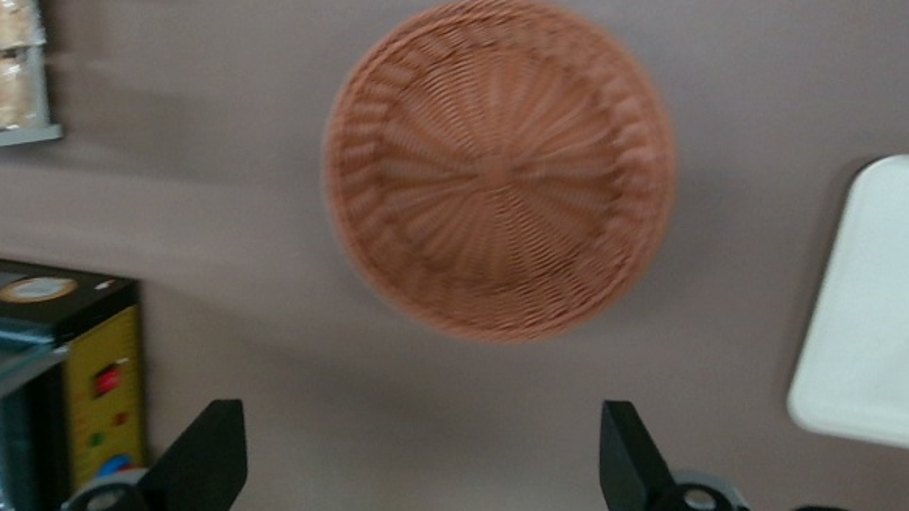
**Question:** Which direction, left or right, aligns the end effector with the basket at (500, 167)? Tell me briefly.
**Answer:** Going by the photo, right.

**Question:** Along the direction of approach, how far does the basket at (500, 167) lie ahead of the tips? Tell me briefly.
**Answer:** That'd be 397 mm.

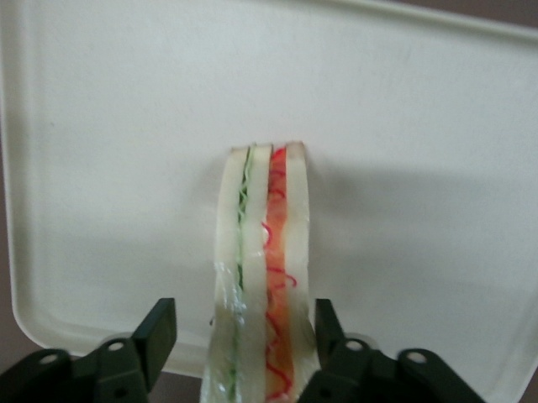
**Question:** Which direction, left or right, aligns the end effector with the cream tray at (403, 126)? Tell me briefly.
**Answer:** Going by the photo, right.

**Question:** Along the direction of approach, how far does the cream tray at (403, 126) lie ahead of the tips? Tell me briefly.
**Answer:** That'd be 47 mm.

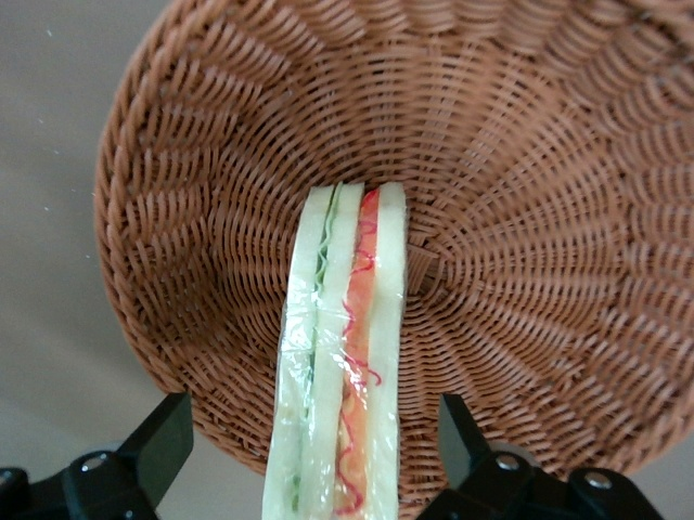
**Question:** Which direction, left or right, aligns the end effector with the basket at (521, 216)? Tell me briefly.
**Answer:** Going by the photo, right.

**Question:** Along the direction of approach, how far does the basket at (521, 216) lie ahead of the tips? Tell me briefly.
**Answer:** That'd be 54 mm.

